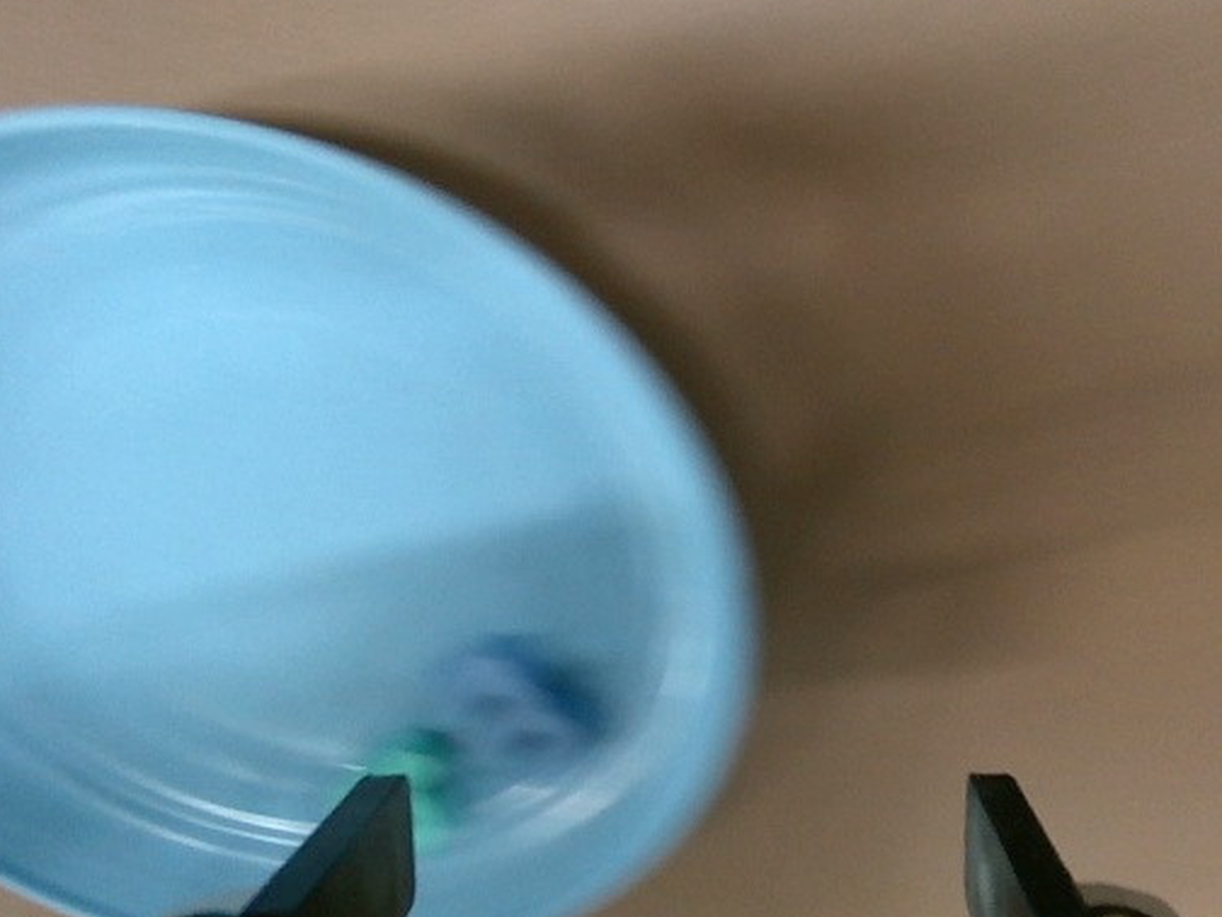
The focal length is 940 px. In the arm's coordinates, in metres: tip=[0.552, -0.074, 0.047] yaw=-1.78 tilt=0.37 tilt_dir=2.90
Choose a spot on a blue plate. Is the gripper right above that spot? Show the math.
Blue plate: at (214, 457)
Where the gripper would land: (702, 676)
Gap right in the image ≈ -0.096 m
Gap up in the image ≈ 0.045 m
Image right, in the arm's axes = (cos(yaw), sin(yaw)) = (cos(-1.78), sin(-1.78)) = (-0.208, -0.978)
Image up, in the arm's axes = (-sin(yaw), cos(yaw)) = (0.978, -0.208)
Move = gap right × image right + gap up × image up = -0.096 × (-0.208, -0.978) + 0.045 × (0.978, -0.208) = (0.064, 0.085) m
New position = tip + move = (0.552, -0.074) + (0.064, 0.085) = (0.616, 0.011) m
Distance to move = √(0.064² + 0.085²) = 0.106 m
Lined up (within 0.02 m)? 0.106 ≥ 0.02, so no
